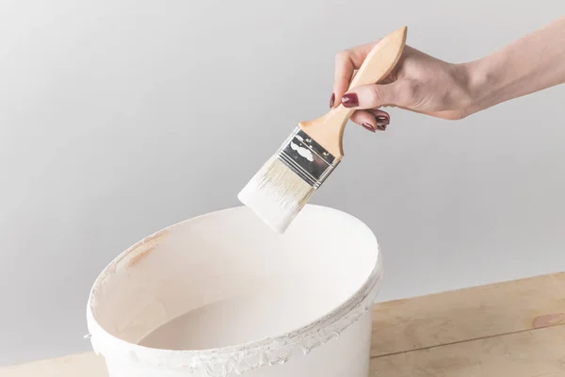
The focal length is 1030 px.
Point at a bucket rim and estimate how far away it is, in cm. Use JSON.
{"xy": [250, 348], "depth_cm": 81.6}
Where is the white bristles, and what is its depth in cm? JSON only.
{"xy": [276, 194], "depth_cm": 91.1}
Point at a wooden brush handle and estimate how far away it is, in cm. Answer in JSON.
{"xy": [363, 76], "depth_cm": 89.8}
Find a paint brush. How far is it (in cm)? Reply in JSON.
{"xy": [313, 148], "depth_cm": 90.6}
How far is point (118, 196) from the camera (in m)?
1.235
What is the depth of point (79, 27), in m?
1.155
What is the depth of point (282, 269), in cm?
109.4
